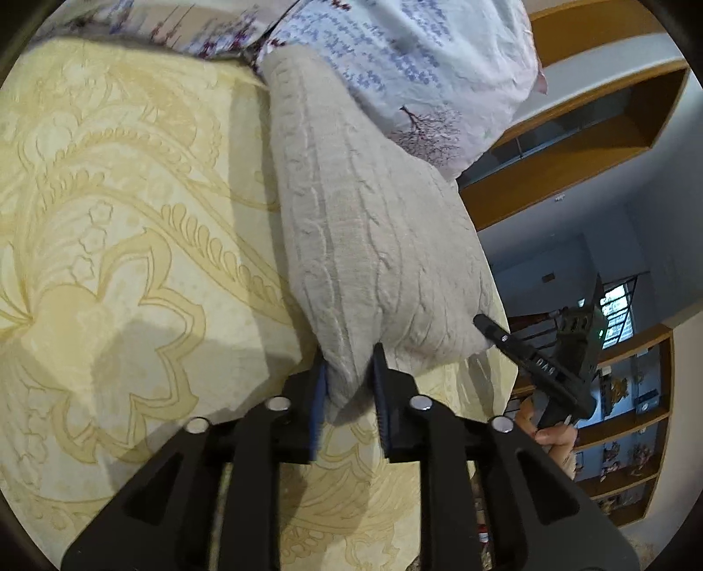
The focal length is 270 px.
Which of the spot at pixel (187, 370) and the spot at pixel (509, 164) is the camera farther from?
the spot at pixel (509, 164)
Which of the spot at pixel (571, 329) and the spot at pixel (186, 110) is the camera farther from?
the spot at pixel (571, 329)
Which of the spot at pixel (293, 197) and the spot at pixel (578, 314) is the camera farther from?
the spot at pixel (578, 314)
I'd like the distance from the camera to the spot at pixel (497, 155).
129.0 centimetres
